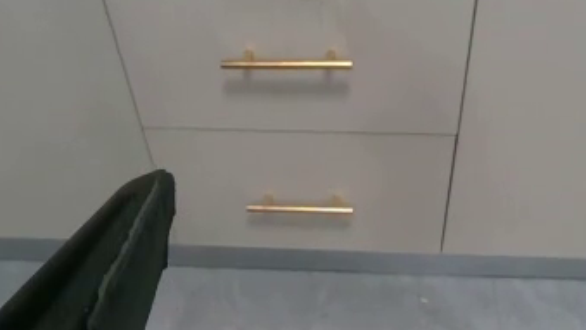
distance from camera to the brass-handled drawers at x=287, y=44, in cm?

Around 68 centimetres

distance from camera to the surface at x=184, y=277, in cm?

Around 101 centimetres

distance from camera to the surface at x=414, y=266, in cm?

Around 95 centimetres

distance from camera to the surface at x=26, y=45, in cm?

Around 73 centimetres

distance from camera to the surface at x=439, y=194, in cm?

Around 81 centimetres

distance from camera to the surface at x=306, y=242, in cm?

Around 91 centimetres

